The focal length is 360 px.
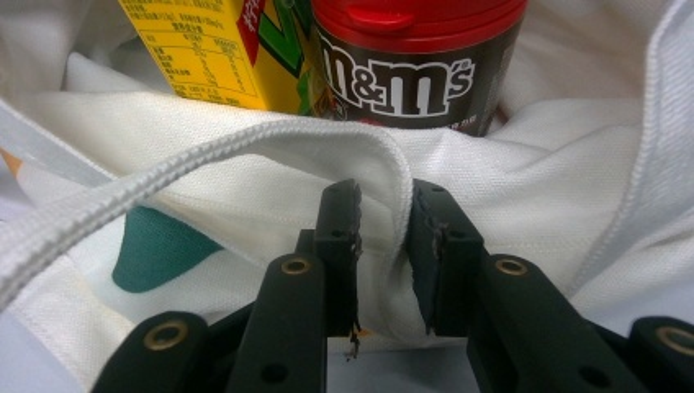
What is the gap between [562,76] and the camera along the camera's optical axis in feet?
0.496

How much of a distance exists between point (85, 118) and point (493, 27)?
0.422 feet

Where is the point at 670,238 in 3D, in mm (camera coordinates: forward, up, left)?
(94, -11, -86)

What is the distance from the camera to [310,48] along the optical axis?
5.22 inches

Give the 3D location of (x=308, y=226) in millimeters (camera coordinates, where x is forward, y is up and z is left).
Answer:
(99, -8, 10)

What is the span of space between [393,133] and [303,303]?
60mm

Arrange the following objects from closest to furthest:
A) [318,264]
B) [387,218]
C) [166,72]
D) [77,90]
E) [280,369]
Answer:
[280,369] → [318,264] → [387,218] → [166,72] → [77,90]

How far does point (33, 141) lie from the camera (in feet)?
0.297

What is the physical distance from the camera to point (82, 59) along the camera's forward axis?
15.0cm

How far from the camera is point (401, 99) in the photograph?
0.106 m

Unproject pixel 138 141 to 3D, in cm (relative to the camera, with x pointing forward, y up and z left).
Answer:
(10.2, 1.6, 6.0)

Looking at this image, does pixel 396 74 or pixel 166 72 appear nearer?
pixel 396 74

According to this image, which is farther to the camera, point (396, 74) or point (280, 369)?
point (396, 74)

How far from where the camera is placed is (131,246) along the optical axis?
109 millimetres

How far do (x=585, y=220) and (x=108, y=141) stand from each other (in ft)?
0.449

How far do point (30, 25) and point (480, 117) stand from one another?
177 millimetres

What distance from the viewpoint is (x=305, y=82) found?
13.5 centimetres

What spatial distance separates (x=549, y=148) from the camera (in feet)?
0.363

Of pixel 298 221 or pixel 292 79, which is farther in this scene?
pixel 292 79

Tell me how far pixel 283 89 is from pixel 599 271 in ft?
0.355

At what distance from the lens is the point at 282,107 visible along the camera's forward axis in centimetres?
12.4

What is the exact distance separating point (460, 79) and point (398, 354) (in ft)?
0.266

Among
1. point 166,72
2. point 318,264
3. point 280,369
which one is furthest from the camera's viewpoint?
point 166,72
